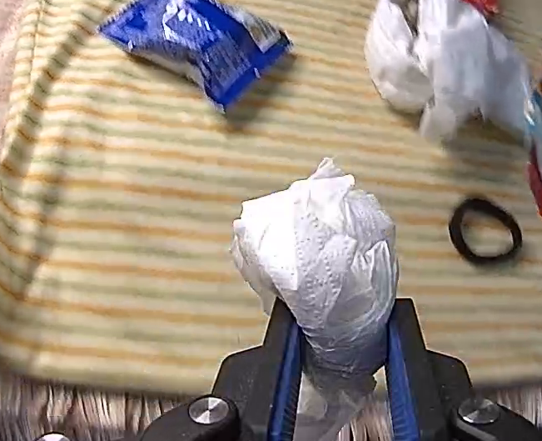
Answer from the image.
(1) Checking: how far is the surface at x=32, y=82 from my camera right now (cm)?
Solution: Its depth is about 22.4 cm.
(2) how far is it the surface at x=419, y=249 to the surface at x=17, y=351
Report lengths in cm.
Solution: Around 18.4 cm.
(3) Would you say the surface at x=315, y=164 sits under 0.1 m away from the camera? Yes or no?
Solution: No.
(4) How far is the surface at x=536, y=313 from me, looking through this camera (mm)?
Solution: Its depth is about 231 mm.
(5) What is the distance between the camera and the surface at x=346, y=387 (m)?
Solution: Depth: 0.112 m.
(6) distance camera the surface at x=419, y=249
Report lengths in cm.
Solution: Approximately 23.5 cm.
